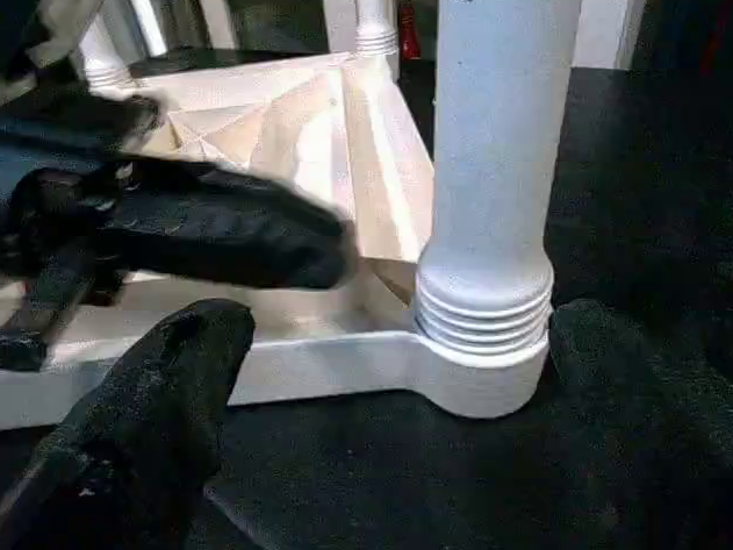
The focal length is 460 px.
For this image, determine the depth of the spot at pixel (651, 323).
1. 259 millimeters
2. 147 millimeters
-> 1
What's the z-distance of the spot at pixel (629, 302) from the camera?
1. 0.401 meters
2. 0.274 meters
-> 2
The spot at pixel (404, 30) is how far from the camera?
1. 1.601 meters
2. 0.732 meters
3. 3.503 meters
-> 2
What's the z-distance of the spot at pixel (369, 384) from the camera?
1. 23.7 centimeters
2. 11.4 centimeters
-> 1
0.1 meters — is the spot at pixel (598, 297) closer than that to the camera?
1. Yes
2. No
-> 2
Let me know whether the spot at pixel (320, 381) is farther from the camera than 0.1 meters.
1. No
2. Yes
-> 2
